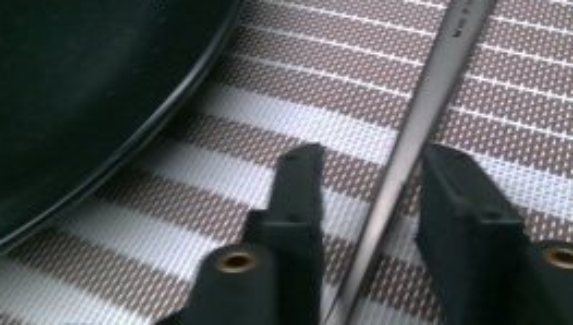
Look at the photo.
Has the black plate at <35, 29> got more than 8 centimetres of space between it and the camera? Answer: Yes.
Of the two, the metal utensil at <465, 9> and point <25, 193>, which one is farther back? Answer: metal utensil at <465, 9>
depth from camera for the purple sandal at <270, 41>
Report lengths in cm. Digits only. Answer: No purple sandal in this image.
